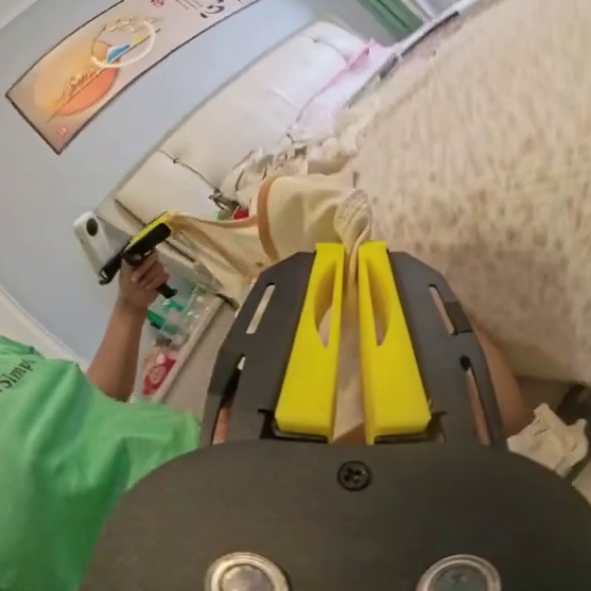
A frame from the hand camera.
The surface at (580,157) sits thirteen centimetres from the camera.
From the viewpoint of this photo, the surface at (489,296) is twenty-eight centimetres away.
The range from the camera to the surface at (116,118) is one hundred forty-two centimetres.
